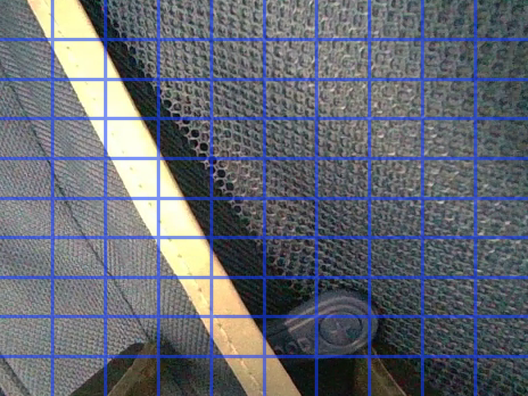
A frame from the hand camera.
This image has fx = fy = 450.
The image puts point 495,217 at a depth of 7.1 cm.
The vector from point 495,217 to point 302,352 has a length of 4.1 cm.
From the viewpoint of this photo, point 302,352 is 8.3 cm away.
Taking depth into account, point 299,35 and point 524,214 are 4.5 cm apart.
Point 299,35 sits 7.2 cm from the camera.
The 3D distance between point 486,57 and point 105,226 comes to 7.4 cm.
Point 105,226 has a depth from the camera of 8.9 cm.
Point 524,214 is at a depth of 7.0 cm.
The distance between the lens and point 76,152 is 8.7 cm.
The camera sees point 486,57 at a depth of 6.7 cm.
